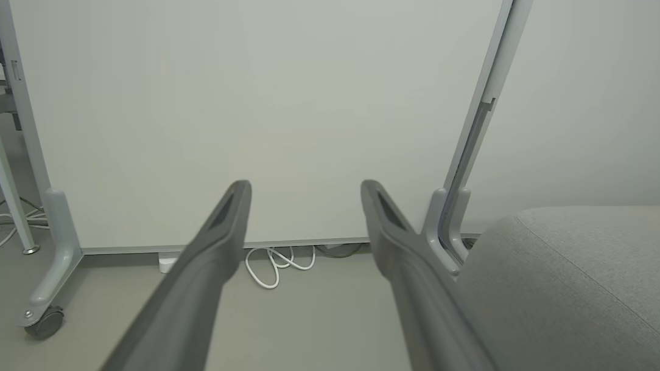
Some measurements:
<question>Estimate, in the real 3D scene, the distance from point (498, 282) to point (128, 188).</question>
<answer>Approximately 31.4 inches.</answer>
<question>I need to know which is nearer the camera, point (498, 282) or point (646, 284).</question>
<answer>Going with point (646, 284).</answer>
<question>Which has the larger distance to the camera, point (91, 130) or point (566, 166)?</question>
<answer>My answer is point (566, 166).</answer>
